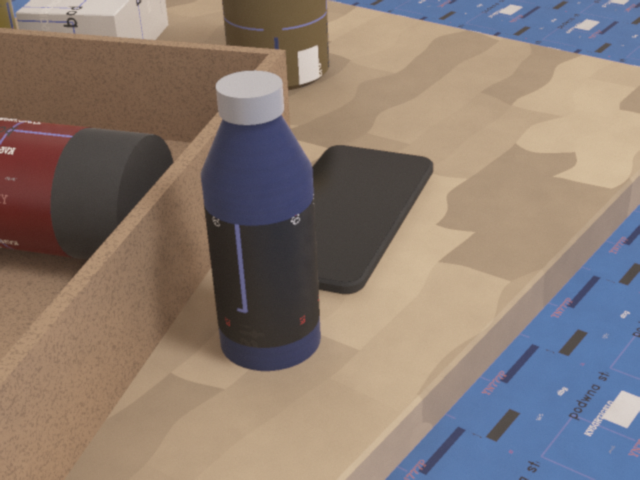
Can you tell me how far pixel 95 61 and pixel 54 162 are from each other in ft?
0.58

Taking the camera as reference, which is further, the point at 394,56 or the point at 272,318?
the point at 394,56

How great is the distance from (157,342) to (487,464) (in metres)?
0.86

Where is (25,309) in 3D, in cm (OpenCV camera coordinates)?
(-16.2, 3.8, 57.1)

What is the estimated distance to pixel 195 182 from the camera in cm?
56.6

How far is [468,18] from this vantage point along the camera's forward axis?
8.641 feet

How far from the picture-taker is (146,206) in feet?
1.70

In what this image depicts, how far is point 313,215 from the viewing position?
0.50 metres

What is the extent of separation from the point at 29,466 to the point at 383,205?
0.938ft

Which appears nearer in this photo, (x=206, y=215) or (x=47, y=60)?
(x=206, y=215)

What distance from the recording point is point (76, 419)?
18.44 inches

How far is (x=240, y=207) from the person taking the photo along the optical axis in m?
0.47

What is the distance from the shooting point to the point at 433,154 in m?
0.71

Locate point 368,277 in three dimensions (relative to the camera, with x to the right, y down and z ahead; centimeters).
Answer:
(2.7, 2.1, 58.3)

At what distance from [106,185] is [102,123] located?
20.5cm

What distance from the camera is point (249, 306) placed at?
0.50 meters

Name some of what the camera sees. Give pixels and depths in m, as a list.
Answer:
- bottle [261, 228]: 0.477 m

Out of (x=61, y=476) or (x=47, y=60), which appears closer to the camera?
(x=61, y=476)
